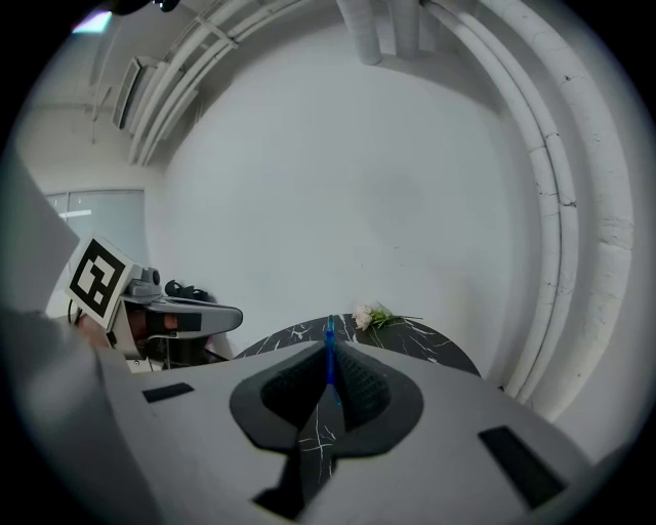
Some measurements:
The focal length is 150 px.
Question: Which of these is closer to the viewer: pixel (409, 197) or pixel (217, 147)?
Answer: Pixel (409, 197).

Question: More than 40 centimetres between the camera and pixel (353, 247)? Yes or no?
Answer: Yes.

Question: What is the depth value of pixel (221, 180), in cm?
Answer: 93.4 centimetres.

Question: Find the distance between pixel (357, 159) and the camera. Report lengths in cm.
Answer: 61.8 centimetres.

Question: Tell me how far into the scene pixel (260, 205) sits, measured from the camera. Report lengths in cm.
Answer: 84.3 centimetres.

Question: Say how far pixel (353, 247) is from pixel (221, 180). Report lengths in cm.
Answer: 108.1 centimetres.

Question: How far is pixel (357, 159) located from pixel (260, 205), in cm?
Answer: 59.0 centimetres.

